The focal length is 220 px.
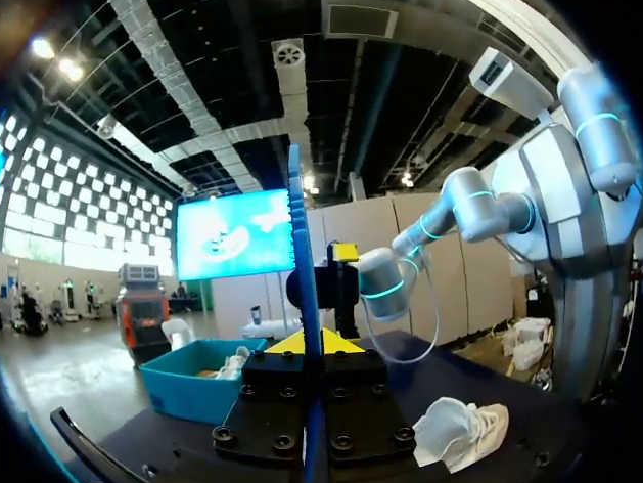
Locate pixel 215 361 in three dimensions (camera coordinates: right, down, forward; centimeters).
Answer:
(-40.1, 45.2, 65.4)

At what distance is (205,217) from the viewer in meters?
1.536

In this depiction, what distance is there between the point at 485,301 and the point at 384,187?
6.304 m

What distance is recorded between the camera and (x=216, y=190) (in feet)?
24.323

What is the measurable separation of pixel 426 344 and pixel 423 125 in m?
6.129

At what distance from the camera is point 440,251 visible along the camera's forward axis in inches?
86.68

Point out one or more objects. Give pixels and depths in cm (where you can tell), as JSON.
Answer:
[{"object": "shoe", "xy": [462, 430]}, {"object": "insole", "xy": [304, 262], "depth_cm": 9.3}]

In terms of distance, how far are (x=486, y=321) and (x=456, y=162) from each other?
6074mm

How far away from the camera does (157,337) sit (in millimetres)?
2145

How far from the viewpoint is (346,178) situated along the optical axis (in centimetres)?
751.2

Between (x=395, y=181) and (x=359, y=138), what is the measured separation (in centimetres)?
246.0

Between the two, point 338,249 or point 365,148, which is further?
point 365,148

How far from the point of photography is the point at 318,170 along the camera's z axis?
23.302 feet

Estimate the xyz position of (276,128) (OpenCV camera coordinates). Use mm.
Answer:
(-1141, -2905, 4934)

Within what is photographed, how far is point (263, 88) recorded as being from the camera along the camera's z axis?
3790 millimetres

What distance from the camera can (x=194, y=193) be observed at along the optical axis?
7.221 m

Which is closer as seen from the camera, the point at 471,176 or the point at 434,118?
the point at 471,176

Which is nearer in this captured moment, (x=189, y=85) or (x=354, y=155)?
(x=189, y=85)
